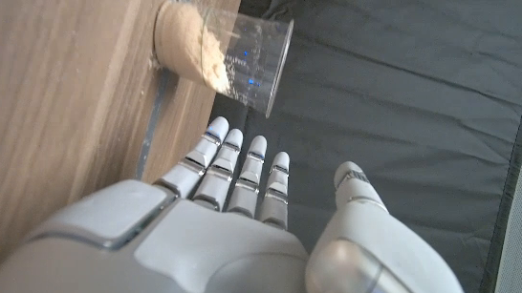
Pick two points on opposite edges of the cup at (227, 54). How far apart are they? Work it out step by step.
True span ≈ 12.4 cm
Edges: (154, 35), (281, 69)
Apparent span = √((281 − 154)² + (69 − 35)²) = 131 px
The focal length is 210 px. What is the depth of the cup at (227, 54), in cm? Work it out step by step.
Depth = focal length × true span ÷ apparent span = 210 × 12.4 ÷ 131 = 19.9 cm
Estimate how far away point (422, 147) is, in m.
0.57
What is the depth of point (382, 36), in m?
0.56
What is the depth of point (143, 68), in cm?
19.8
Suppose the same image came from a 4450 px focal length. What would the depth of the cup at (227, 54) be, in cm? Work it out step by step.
Depth = focal length × true span ÷ apparent span = 4450 × 12.4 ÷ 131 = 421.2 cm
